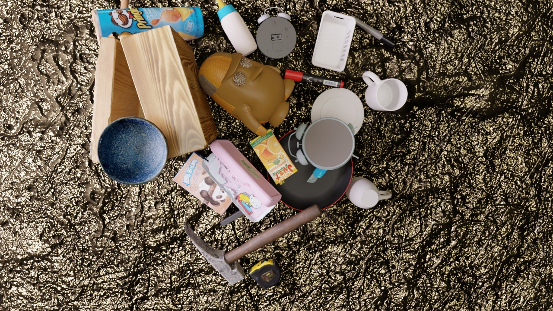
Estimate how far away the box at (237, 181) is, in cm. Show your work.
Opposite edges: (210, 144), (271, 209)
Real span across the line of sight ≈ 20.8 cm
Span in the image = √((271 − 210)² + (209 − 144)²) = 89 px
Focal length ≈ 400 px
Depth = focal length × real span / span in the image = 400 × 20.8 / 89 = 93.5 cm
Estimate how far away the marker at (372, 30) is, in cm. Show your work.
Opposite edges: (354, 18), (395, 47)
Real span across the line of sight ≈ 11.9 cm
Span in the image = √((395 − 354)² + (47 − 18)²) = 50 px
Depth = focal length × real span / span in the image = 400 × 11.9 / 50 = 95.2 cm
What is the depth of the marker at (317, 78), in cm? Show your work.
Opposite edges: (284, 73), (343, 85)
Real span across the line of sight ≈ 14.8 cm
Span in the image = √((343 − 284)² + (85 − 73)²) = 60 px
Depth = focal length × real span / span in the image = 400 × 14.8 / 60 = 98.7 cm
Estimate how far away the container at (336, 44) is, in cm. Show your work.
Opposite edges: (340, 13), (326, 68)
Real span across the line of sight ≈ 13.7 cm
Span in the image = √((340 − 326)² + (68 − 13)²) = 57 px
Depth = focal length × real span / span in the image = 400 × 13.7 / 57 = 96.1 cm
